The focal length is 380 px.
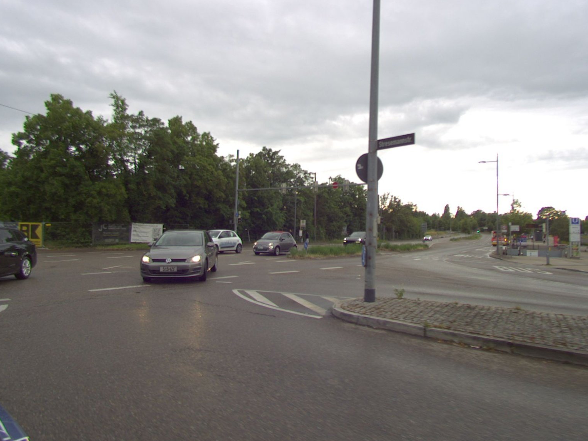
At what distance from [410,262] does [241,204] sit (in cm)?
2697

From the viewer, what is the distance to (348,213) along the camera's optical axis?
76.5m

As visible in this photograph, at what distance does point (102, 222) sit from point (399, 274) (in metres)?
26.7

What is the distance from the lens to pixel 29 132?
32.0 m

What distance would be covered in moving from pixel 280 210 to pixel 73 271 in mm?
45430

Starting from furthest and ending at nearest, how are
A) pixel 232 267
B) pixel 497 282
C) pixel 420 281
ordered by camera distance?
1. pixel 232 267
2. pixel 497 282
3. pixel 420 281

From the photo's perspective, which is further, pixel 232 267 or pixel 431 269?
pixel 431 269

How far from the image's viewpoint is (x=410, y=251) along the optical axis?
124 feet

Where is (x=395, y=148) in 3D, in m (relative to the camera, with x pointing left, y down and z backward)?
(-1.89, -1.31, -7.15)

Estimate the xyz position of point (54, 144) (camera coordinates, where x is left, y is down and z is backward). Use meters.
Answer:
(19.21, -5.95, -30.82)

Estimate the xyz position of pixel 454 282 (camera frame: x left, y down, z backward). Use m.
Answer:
(-5.00, 1.87, -11.98)

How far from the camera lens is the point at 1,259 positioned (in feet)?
31.0

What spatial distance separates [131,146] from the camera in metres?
31.0

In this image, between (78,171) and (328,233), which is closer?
(78,171)

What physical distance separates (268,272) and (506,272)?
10.7 metres

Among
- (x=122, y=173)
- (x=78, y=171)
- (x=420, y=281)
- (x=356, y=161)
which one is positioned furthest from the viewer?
(x=122, y=173)

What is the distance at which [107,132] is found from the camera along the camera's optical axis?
30.6m

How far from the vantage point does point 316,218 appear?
230 ft

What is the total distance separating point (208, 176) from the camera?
37.4 m

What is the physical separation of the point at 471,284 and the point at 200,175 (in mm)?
36482

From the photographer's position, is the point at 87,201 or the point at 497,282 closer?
the point at 497,282

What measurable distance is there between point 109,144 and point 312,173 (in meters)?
38.4

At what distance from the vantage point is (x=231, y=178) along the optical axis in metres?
43.4
